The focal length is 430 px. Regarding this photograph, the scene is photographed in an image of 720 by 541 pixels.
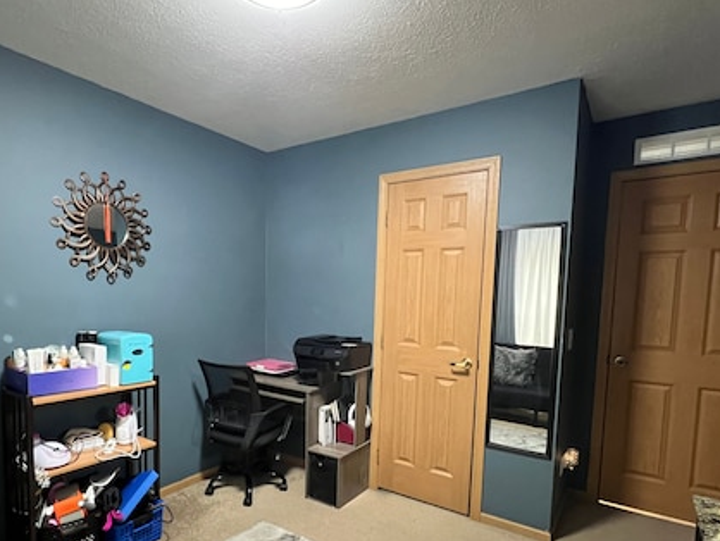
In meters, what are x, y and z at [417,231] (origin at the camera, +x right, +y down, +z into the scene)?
(0.34, -0.23, 2.93)

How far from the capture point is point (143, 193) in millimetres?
2562

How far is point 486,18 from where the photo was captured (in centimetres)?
201

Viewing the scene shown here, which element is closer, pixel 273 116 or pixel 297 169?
pixel 273 116

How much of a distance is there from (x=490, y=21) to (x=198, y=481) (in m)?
3.12

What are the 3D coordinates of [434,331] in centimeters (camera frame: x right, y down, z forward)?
(45, 41, 282)

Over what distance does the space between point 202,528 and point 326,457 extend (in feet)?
2.82

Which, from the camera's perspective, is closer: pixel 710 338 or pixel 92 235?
pixel 92 235

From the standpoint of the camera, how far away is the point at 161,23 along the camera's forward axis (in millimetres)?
1881

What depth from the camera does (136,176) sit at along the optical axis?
2531mm

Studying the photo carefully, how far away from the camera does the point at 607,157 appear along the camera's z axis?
316cm

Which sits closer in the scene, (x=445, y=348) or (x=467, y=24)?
(x=467, y=24)

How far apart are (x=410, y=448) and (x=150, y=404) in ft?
5.68

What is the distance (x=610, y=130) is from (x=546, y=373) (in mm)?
1692

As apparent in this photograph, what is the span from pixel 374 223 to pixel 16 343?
7.42 ft

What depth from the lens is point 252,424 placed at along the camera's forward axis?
2.51 metres

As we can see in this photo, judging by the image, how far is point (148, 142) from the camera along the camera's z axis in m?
2.62

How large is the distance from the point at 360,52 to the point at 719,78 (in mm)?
1859

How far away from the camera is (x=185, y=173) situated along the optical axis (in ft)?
9.36

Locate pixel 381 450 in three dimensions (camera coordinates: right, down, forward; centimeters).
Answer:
(13, 128, 292)

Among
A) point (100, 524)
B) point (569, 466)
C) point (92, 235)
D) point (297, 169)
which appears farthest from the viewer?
point (297, 169)

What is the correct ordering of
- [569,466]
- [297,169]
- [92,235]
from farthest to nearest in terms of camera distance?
[297,169] > [569,466] > [92,235]

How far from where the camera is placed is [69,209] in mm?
2171
